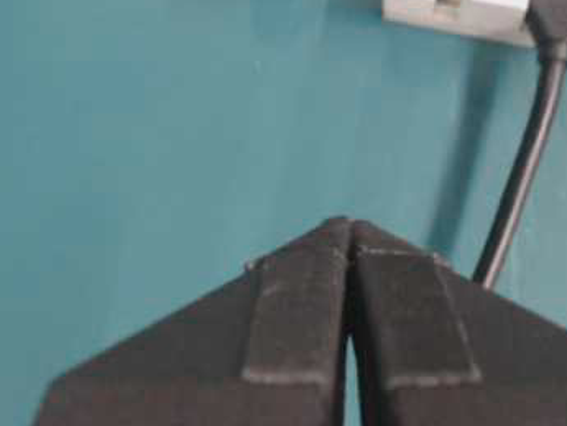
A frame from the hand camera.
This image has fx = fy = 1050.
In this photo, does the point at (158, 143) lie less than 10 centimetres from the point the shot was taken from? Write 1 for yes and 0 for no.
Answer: 0
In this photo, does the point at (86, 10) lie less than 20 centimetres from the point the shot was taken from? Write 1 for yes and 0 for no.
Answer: 0
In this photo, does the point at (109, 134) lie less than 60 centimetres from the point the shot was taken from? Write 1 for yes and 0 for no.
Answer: 1
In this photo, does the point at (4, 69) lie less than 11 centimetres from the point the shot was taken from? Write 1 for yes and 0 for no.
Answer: 0
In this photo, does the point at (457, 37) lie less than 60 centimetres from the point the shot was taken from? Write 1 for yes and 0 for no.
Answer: 1
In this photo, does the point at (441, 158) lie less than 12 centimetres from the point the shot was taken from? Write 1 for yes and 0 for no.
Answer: 0
